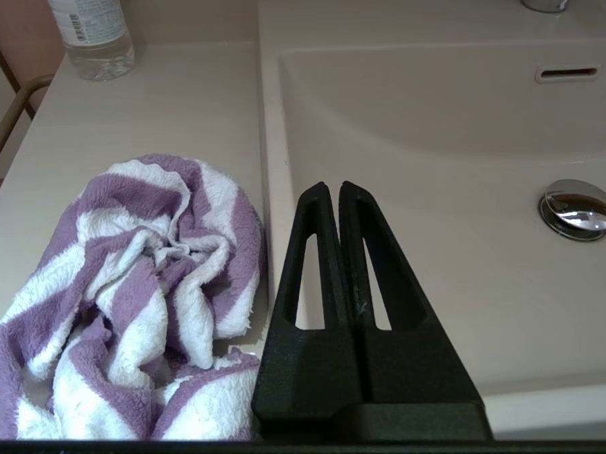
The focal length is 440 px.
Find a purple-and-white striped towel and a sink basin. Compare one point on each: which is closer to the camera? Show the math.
Purple-and-white striped towel: pixel (140, 287), depth ~ 22.8 cm
Sink basin: pixel (419, 110), depth ~ 44.3 cm
Comparison: 22.8 < 44.3
Answer: purple-and-white striped towel
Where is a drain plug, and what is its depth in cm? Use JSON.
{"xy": [578, 208], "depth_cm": 40.2}
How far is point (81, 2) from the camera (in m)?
0.40
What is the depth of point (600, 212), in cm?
39.8
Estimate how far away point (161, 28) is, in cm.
49.8
